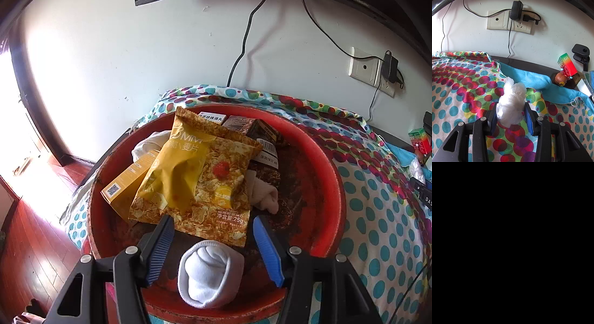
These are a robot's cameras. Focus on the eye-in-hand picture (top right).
### Test: the crumpled plastic bag @ column 511, row 103 width greater than 70 millimeters? Answer yes or no.
no

### For this image, determine the depth of the crumpled plastic bag @ column 511, row 103.
94 millimeters

